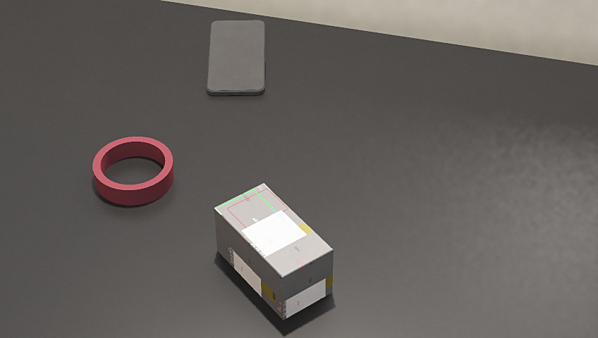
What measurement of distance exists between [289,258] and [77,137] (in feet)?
1.253

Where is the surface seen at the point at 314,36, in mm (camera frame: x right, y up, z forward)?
(22, 180, 1610)

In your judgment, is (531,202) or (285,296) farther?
(531,202)

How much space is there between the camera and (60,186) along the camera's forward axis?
1.392m

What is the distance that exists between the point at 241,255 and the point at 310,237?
0.080 metres

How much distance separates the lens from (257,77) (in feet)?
5.023

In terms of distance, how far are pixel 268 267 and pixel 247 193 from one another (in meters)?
0.106

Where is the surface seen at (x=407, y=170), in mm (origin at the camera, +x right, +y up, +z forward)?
(130, -1, 1412)

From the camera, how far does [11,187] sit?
1392 millimetres

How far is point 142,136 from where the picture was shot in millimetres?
1421

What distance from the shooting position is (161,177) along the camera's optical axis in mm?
1369

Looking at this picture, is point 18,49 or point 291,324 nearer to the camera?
point 291,324

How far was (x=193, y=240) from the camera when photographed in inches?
52.26

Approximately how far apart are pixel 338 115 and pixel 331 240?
219 millimetres

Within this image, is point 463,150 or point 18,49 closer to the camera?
point 463,150

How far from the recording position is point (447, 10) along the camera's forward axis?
1.658 meters

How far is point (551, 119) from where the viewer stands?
1481 millimetres

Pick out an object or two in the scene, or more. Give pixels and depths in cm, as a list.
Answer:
- box (274,251): 122.2 cm
- phone (236,58): 156.2 cm
